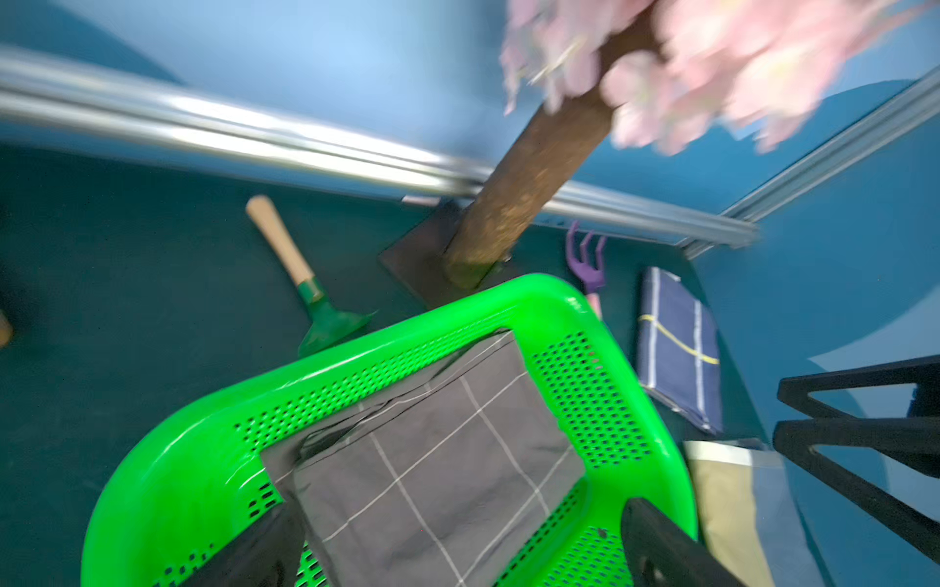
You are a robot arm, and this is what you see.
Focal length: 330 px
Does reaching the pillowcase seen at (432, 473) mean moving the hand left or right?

Left.

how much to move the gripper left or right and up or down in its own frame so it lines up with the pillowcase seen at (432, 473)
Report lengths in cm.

2.7 centimeters left, then 14.8 centimeters down.

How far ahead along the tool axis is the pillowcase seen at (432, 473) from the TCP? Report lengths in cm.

11.6 centimeters.

